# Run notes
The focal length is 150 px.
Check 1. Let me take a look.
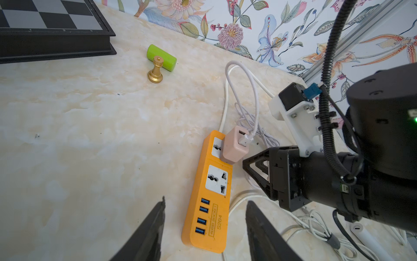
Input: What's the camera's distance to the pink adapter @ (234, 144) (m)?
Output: 0.204 m
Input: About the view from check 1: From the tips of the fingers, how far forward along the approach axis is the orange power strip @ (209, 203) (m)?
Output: 0.067 m
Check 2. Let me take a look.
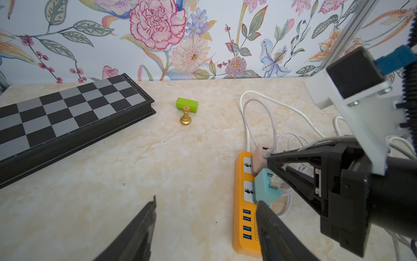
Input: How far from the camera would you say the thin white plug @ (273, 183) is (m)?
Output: 0.208 m
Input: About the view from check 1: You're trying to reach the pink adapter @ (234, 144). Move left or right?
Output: right
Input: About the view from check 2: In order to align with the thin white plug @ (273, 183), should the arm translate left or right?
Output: right
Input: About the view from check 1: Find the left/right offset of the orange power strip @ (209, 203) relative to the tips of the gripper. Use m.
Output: right by 0.004 m
